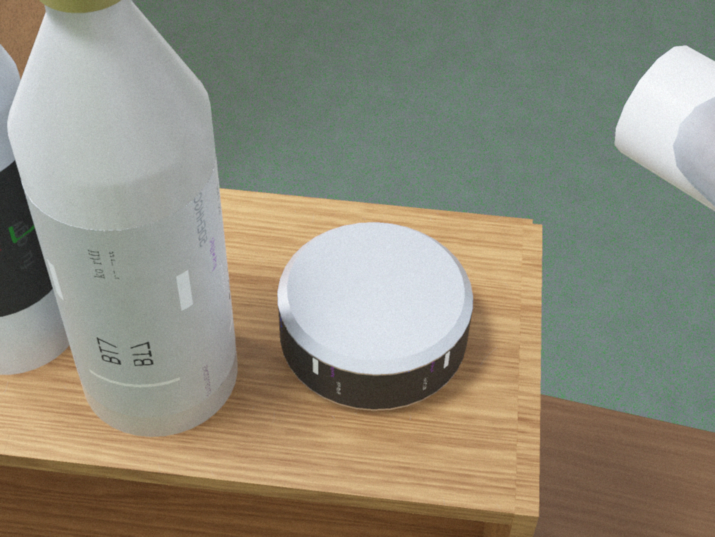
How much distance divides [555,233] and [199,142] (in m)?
1.789

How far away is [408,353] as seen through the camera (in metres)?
0.457

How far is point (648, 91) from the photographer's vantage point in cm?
52.8

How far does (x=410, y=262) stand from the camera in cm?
48.9

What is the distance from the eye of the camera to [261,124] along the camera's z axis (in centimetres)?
228.8

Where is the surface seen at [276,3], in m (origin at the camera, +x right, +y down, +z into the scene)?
(-0.187, -0.612, 2.558)

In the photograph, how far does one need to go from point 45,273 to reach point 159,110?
134 mm

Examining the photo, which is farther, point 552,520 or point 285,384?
point 552,520

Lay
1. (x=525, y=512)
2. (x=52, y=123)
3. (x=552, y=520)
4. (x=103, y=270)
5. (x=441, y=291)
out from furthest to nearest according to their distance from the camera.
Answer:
(x=552, y=520), (x=441, y=291), (x=525, y=512), (x=103, y=270), (x=52, y=123)

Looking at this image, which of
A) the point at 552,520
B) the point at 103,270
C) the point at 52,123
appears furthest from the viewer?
the point at 552,520

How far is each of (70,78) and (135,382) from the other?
0.142 m

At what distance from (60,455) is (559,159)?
1.876 metres

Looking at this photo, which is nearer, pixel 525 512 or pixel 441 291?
pixel 525 512

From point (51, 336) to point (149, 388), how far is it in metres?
0.068

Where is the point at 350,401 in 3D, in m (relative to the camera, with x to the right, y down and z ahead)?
(-0.003, 0.057, 0.472)

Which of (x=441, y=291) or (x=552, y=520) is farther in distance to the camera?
(x=552, y=520)

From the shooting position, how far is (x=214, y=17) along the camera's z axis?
8.263 feet

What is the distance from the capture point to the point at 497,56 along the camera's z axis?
8.033ft

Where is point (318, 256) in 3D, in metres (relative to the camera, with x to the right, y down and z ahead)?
(-0.017, -0.005, 0.491)

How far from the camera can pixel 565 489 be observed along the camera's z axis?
2.613 ft

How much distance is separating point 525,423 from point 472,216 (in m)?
0.123

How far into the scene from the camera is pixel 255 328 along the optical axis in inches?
19.99

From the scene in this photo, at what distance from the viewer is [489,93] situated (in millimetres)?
2366
